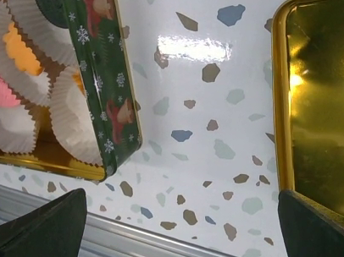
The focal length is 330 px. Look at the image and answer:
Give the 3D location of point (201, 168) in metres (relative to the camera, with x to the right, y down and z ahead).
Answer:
(0.025, 0.035, 0.284)

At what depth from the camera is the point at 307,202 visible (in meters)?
0.118

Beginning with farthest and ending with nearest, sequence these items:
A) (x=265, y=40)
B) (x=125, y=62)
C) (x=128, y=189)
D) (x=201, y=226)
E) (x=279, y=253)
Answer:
(x=128, y=189)
(x=201, y=226)
(x=279, y=253)
(x=125, y=62)
(x=265, y=40)

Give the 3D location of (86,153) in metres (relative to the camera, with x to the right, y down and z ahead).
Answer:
(-0.076, 0.023, 0.299)

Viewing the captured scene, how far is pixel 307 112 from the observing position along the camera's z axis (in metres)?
0.220

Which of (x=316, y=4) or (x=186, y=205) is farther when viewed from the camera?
(x=186, y=205)

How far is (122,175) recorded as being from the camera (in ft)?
1.080

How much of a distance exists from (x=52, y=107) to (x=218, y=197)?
0.530 feet

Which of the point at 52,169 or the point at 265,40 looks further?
the point at 52,169

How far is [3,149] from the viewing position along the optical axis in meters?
0.335

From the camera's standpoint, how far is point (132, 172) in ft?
1.054

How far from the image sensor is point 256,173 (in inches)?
10.32

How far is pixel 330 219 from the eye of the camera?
10.0 centimetres

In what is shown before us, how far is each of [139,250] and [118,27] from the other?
24.1cm

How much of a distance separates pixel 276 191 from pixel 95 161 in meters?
0.153

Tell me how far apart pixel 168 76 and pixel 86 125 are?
3.71 inches

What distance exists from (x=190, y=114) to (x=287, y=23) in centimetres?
9.8

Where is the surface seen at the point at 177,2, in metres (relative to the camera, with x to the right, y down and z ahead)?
(0.004, -0.084, 0.232)

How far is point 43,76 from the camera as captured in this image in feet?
0.971

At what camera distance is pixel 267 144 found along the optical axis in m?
0.247

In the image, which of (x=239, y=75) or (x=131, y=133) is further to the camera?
(x=131, y=133)

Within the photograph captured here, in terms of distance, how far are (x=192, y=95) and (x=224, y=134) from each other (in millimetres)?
39

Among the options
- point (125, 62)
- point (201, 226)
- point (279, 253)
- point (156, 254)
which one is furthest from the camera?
point (156, 254)
